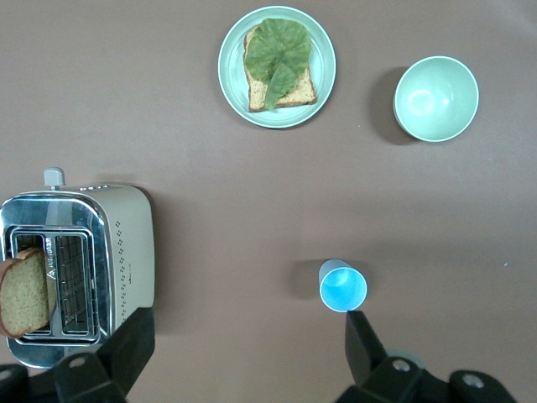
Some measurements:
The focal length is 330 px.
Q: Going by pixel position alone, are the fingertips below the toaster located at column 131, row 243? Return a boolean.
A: True.
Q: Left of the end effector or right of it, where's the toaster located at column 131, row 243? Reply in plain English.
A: The toaster located at column 131, row 243 is positioned to the gripper's left.
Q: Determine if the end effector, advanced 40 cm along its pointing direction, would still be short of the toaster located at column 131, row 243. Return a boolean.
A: false
